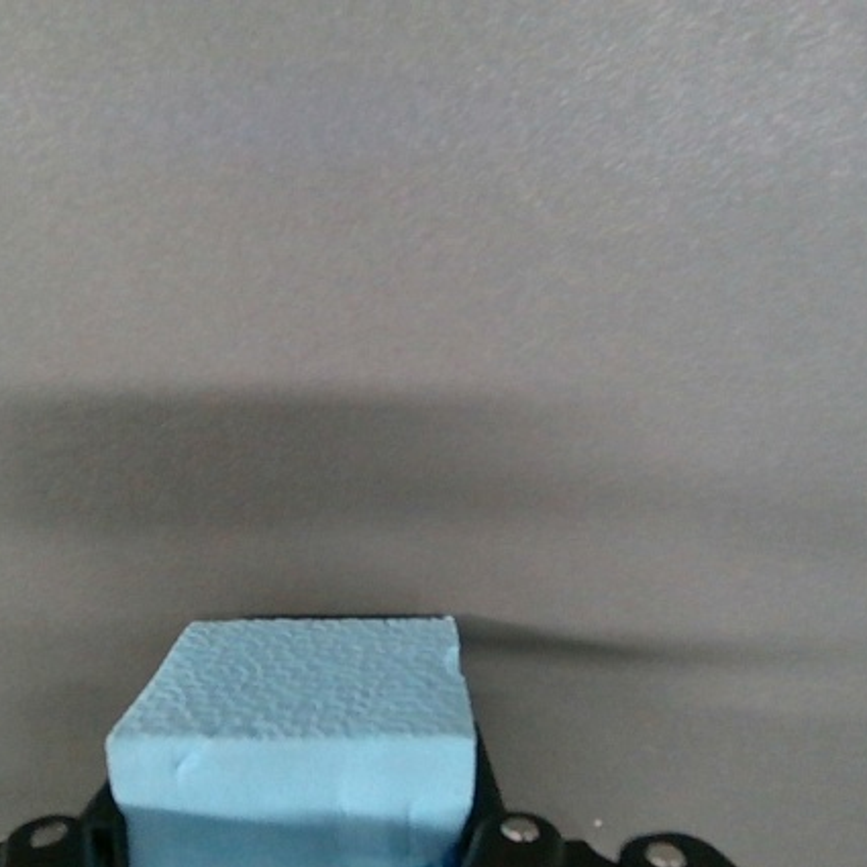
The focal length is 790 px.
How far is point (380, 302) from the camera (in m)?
0.16
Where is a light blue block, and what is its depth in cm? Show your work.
Location: (292, 759)
Endpoints: (115, 798), (470, 798)
Size in pixels = 470 - 115 = 355 px
Real size ~ 5.3 cm
Depth = focal length * real size / size in pixels = 790 * 5.3 / 355 = 11.8 cm
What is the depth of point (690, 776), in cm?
17.6
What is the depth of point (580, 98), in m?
0.14
